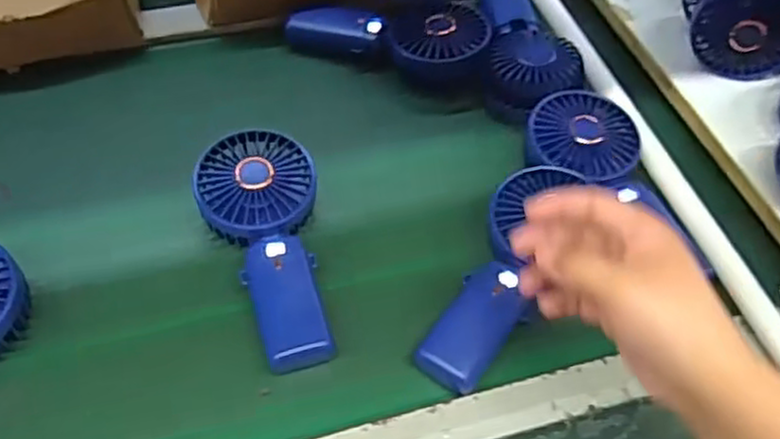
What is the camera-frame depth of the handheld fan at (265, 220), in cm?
52.0
